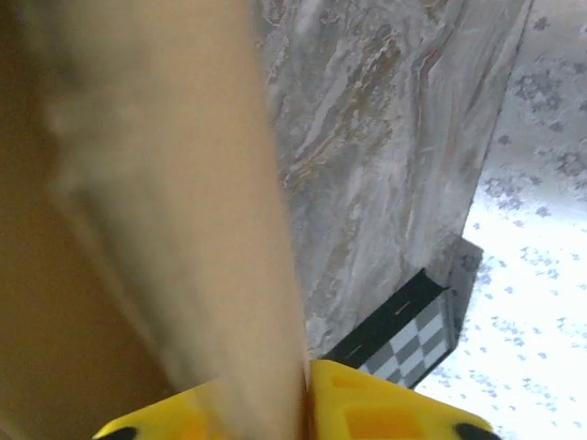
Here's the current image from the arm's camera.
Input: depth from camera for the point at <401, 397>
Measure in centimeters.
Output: 7.1 centimeters
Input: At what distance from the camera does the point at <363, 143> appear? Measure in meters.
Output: 0.355 meters
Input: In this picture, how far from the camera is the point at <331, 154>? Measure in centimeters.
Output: 34.0 centimeters
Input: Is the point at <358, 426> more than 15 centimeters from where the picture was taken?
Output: no
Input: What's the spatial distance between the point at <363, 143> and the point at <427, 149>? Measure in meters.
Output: 0.092 meters
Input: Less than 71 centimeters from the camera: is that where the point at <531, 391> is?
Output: yes
